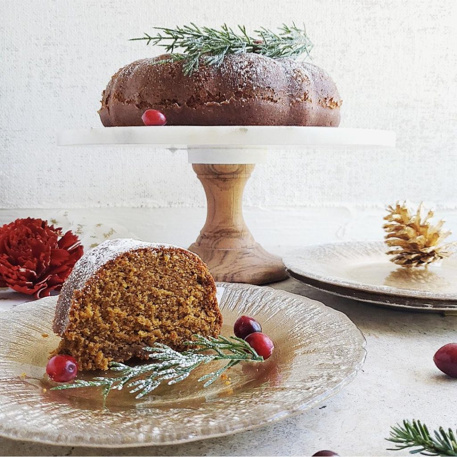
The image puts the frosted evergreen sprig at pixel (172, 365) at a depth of 50.9 centimetres.
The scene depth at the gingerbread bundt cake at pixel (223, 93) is 64.1 centimetres.
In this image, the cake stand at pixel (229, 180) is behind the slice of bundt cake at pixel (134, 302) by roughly 20.6 centimetres.
